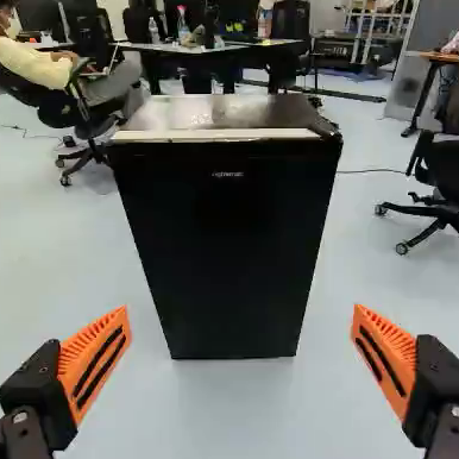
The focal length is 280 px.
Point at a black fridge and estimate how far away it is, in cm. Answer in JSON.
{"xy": [224, 250], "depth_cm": 71.3}
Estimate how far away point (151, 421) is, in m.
0.880
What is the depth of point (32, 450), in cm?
9.2
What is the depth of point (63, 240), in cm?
161.6
